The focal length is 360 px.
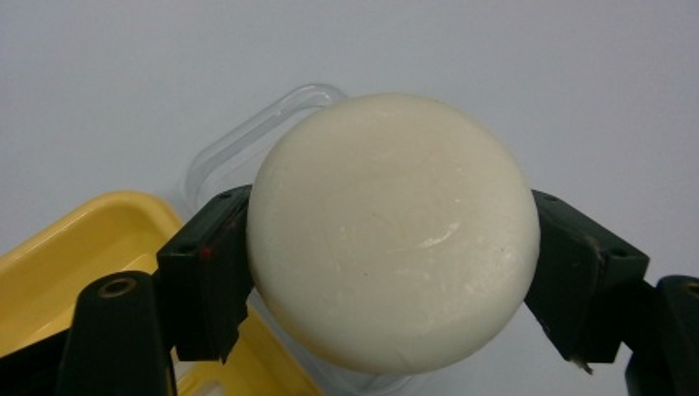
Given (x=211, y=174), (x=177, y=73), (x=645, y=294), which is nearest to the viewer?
(x=645, y=294)

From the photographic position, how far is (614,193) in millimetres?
183

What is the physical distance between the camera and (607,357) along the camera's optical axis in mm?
72

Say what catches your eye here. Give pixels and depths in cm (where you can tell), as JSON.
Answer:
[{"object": "clear lid", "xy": [248, 141]}, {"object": "round cream-white soap bar", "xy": [394, 226], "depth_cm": 7.1}, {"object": "yellow soap dish", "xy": [75, 248], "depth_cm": 13.6}]

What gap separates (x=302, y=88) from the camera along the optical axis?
0.20 m

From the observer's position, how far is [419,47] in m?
0.22

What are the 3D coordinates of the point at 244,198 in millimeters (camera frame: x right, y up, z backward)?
(-26, 0, -89)

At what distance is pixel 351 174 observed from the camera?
76mm

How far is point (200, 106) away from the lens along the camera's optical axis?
0.651ft

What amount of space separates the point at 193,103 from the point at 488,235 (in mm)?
183

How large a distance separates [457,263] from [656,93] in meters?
0.23

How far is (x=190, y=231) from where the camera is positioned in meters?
0.07

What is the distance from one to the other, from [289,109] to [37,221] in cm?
13.4

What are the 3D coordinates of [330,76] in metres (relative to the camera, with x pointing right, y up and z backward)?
(-0.011, 0.071, -0.209)

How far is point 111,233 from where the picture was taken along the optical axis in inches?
5.65

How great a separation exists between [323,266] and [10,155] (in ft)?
0.68

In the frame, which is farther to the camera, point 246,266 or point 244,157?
point 244,157

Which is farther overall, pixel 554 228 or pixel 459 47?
pixel 459 47
